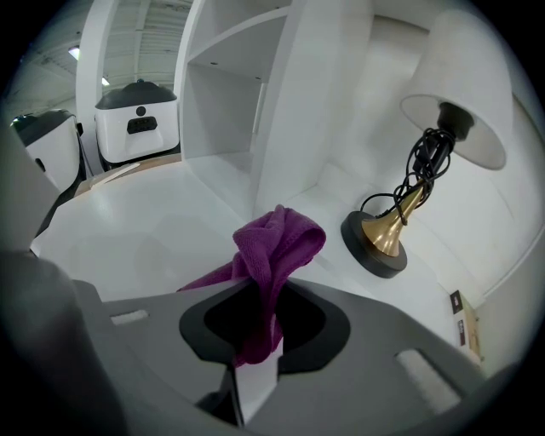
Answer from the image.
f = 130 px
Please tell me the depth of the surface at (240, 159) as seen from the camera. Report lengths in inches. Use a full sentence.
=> Measured from the camera, the surface at (240, 159) is 14 in away.
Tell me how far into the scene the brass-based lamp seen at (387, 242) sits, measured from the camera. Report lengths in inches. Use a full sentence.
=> The brass-based lamp seen at (387, 242) sits 6 in from the camera.
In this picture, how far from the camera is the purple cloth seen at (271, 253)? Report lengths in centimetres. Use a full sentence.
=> The depth of the purple cloth seen at (271, 253) is 10 cm.
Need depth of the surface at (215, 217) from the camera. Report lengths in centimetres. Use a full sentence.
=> The camera is separated from the surface at (215, 217) by 18 cm.
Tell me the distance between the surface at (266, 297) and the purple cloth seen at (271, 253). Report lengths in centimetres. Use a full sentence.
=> A straight line from the surface at (266, 297) to the purple cloth seen at (271, 253) would be 4 cm long.
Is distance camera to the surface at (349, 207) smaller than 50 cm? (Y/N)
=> Y
